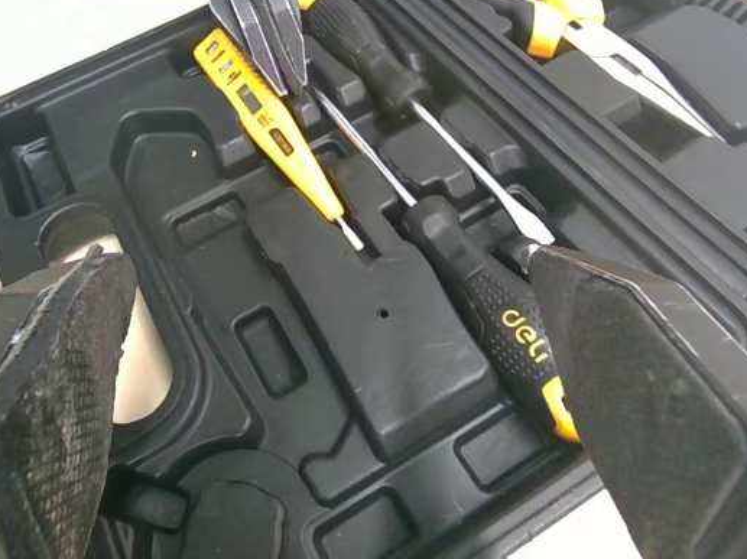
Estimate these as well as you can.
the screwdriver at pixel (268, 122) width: 1.5 cm.
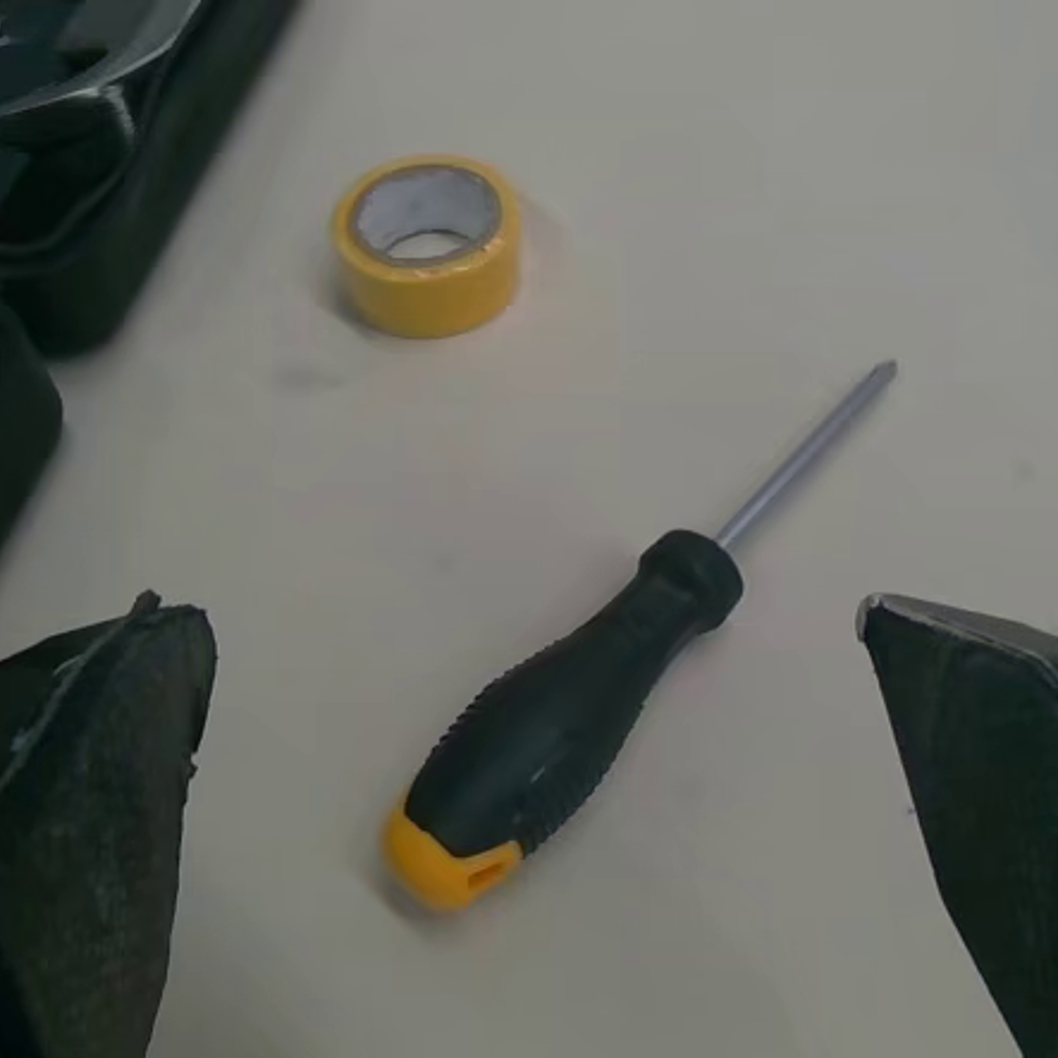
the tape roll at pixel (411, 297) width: 4.6 cm.
